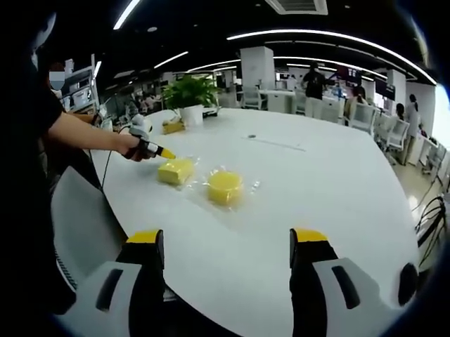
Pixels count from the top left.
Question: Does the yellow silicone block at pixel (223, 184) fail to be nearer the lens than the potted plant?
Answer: No

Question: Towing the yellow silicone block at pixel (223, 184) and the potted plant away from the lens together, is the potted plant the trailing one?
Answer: No

